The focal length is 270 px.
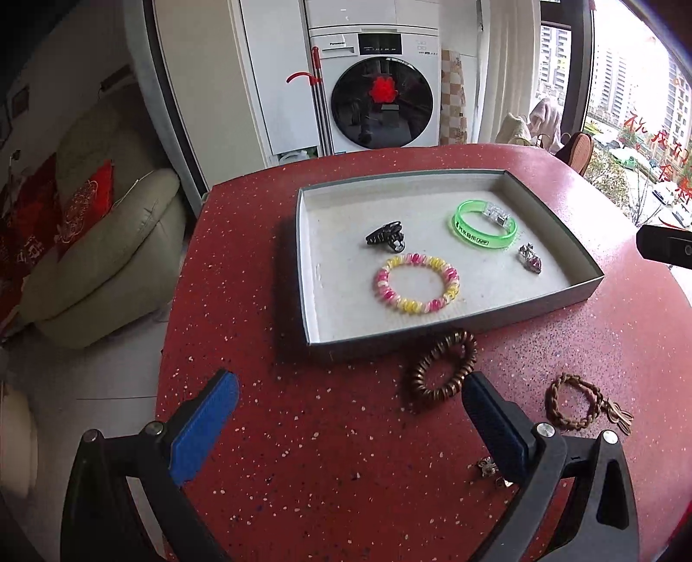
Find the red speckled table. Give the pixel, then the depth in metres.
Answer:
[302, 432], 0.167 metres

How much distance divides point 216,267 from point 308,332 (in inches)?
6.98

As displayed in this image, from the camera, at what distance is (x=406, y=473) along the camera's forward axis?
14.2 cm

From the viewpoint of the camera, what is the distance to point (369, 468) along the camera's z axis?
14.7cm

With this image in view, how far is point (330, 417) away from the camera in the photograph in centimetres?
17.2

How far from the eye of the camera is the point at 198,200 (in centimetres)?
93.3

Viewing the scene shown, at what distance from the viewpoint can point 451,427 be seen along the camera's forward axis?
15.7 cm

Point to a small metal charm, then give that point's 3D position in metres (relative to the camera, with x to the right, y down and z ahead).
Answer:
[486, 466], at (0.090, 0.112, 0.131)

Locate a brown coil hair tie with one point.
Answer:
(443,365)

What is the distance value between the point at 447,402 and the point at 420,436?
0.104 ft

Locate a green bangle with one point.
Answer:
(484,225)

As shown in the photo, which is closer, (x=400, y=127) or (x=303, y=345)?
(x=303, y=345)

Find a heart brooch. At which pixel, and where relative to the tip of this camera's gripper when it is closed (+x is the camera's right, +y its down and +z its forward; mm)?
(530, 258), offset (189, -74, 98)

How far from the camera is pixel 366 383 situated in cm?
18.6

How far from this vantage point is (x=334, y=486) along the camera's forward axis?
14.2cm

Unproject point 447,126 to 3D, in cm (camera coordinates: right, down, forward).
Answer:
(54.0, -92.4, 116.9)

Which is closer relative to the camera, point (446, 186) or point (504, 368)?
point (504, 368)

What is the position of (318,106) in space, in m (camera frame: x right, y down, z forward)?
(-0.115, -0.729, 0.832)

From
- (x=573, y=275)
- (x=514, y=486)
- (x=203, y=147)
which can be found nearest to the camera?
(x=514, y=486)

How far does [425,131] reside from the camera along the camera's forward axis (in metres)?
1.135

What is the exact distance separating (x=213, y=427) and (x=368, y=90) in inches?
51.22

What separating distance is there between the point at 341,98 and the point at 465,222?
3.521 feet

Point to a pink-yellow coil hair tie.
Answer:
[416,283]
